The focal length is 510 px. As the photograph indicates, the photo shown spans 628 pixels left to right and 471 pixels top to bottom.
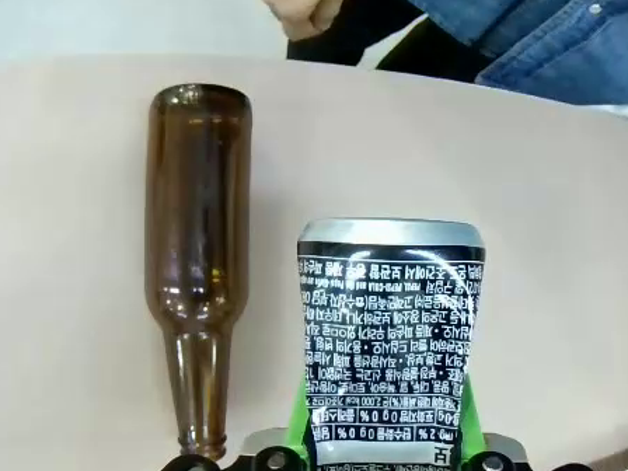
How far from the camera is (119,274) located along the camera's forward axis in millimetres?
260

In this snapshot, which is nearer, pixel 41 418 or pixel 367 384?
pixel 367 384

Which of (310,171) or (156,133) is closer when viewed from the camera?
(156,133)

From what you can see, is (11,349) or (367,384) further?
(11,349)

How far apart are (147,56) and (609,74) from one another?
0.282 metres

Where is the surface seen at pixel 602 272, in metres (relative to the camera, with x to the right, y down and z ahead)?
(0.186, 0.021, 0.293)

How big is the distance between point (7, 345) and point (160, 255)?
12.4cm

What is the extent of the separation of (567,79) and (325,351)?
0.935 ft

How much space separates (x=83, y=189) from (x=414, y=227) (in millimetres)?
206

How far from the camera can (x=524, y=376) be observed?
0.287m

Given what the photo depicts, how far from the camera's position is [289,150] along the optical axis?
270 millimetres

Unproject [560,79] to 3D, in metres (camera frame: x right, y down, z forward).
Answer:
(0.165, -0.110, 0.309)

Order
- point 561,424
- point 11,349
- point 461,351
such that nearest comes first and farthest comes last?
1. point 461,351
2. point 11,349
3. point 561,424

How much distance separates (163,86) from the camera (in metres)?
0.261

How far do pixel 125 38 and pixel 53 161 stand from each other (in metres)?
0.944

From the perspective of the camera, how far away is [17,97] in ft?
0.824

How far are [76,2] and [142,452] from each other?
3.718 ft

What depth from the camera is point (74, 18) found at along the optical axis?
40.86 inches

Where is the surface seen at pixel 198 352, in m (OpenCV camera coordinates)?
(-0.053, 0.052, 0.221)

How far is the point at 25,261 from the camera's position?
0.253m

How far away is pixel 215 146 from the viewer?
21.9 cm

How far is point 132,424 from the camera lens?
10.28 inches

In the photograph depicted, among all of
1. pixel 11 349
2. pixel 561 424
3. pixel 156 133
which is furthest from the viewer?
pixel 561 424
